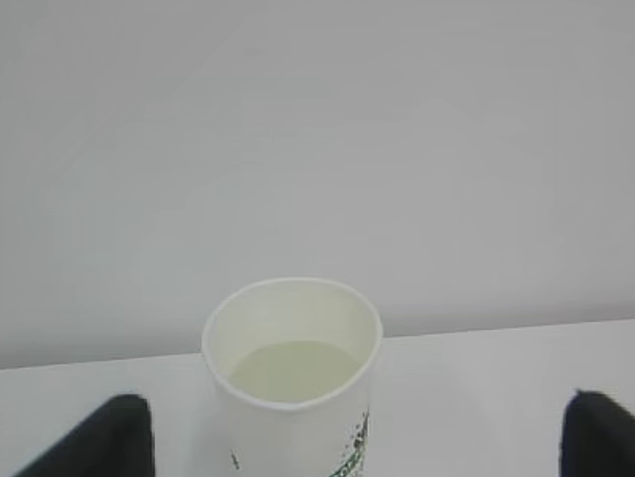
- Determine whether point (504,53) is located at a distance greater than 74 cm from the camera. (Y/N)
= N
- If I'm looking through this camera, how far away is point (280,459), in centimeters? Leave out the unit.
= 32.2
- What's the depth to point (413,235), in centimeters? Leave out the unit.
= 49.8
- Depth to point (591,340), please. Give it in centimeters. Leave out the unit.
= 51.2
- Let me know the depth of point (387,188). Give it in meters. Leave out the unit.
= 0.476
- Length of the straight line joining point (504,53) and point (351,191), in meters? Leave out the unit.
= 0.121
